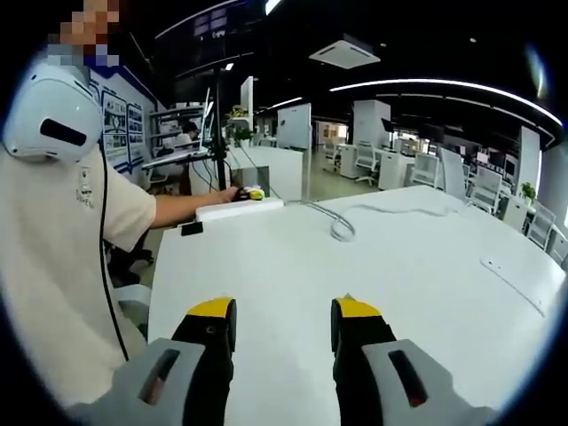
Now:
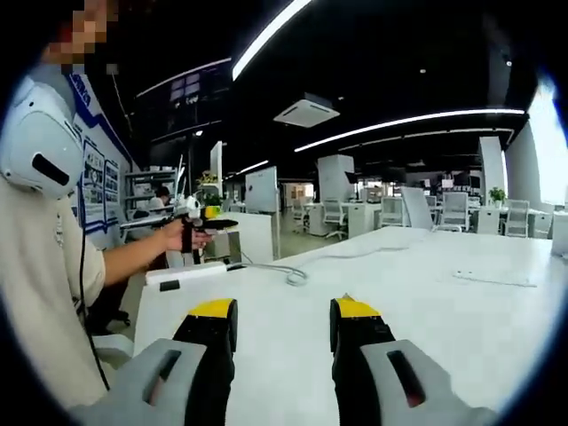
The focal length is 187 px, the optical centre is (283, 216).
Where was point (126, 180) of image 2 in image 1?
[151, 120]
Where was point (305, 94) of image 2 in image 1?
[344, 35]
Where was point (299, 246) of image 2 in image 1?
[329, 185]
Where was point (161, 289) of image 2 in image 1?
[183, 234]
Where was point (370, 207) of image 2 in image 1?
[404, 159]
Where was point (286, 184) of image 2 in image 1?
[319, 121]
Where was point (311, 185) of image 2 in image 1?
[344, 127]
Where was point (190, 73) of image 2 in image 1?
[215, 8]
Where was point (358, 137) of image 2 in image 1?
[398, 86]
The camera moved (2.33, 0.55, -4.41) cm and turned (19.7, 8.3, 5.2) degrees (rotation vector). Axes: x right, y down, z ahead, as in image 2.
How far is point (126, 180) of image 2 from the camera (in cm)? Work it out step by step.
Same point in image 1: (151, 120)
Lens distortion: too large to triangulate
Estimated depth ≈ 344.7 cm
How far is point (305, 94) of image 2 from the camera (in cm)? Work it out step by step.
Same point in image 1: (344, 35)
Lens distortion: too large to triangulate
Estimated depth ≈ 254.7 cm
